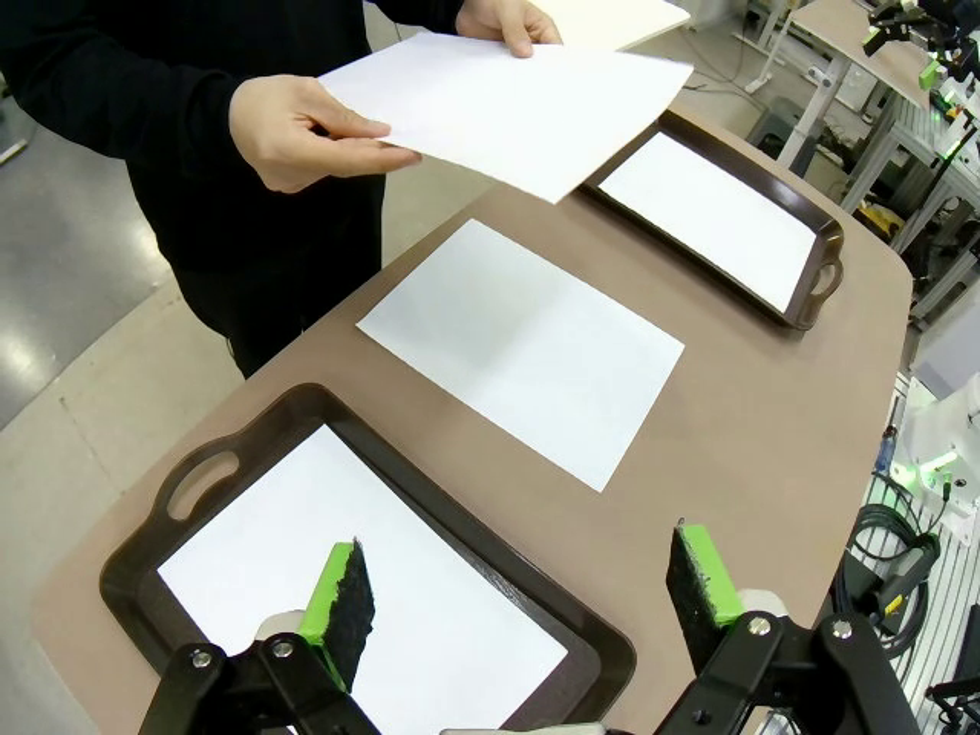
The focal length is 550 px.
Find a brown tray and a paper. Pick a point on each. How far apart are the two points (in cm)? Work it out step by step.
Brown tray: pixel (821, 276), depth ≈ 68.6 cm
Paper: pixel (548, 359), depth ≈ 57.0 cm
Difference in the image plane ≈ 43.7 cm
Depth difference = 68.6 - 57.0 = 11.6 cm
Total distance = sqrt(difference in the image plane^2 + depth difference^2) = sqrt(43.7^2 + 11.6^2) = 45.2 cm
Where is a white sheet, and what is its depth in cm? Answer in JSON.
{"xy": [668, 184], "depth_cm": 73.3}
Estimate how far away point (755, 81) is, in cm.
263.6
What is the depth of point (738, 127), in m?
2.397
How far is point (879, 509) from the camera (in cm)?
66.0
